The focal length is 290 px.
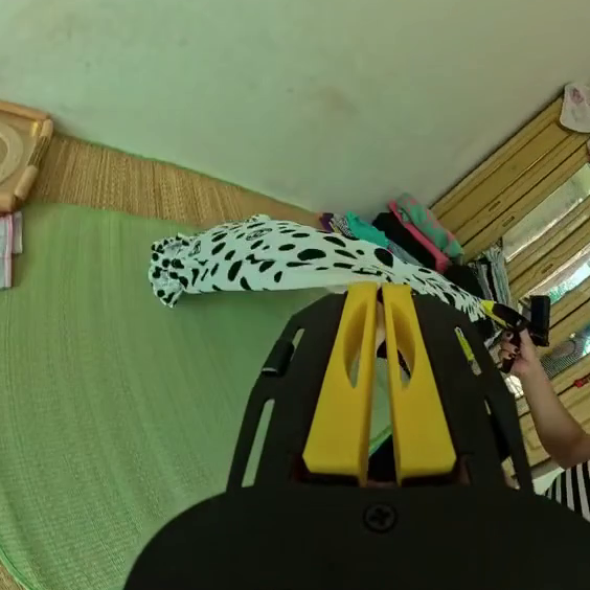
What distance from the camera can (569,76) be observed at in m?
0.97

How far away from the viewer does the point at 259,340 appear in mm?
697

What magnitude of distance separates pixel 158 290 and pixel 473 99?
1.55 m

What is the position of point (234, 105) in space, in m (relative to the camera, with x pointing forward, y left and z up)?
(0.848, 0.227, 0.596)

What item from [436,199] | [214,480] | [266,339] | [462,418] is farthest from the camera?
[436,199]

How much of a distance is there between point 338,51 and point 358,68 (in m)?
0.11

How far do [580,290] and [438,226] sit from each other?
0.96m

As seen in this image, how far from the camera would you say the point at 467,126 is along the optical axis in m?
1.25

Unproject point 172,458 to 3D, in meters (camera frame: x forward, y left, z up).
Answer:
(0.419, 0.209, -0.250)

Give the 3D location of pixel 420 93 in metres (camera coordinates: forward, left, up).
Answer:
(1.003, -0.473, 0.868)

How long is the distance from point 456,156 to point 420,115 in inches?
20.15

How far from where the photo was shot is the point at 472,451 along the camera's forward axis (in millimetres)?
55

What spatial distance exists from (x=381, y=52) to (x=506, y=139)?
1.26 meters

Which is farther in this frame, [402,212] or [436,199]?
[436,199]

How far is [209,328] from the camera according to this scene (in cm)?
62.8

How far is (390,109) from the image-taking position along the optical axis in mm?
1042

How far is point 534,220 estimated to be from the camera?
4.320 ft

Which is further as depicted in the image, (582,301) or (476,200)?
(476,200)

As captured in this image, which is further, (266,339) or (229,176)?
(229,176)

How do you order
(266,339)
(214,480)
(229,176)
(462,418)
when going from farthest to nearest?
(229,176) > (266,339) > (214,480) > (462,418)

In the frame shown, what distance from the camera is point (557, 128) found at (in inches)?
45.33

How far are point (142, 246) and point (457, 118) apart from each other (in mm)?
1480

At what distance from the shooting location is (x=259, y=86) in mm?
817
